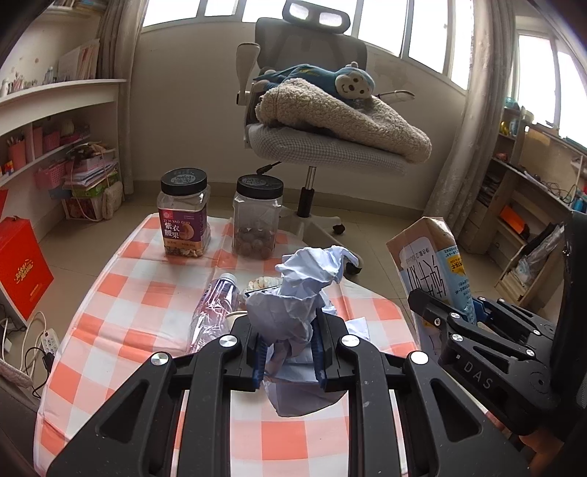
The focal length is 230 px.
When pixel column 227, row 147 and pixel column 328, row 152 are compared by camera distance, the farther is pixel column 227, row 147.
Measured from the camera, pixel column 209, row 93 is 96 centimeters away.
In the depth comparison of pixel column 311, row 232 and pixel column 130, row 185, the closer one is pixel column 311, row 232.
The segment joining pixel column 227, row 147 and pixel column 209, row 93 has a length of 34 centimeters.
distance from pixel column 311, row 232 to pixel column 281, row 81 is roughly 57 centimeters
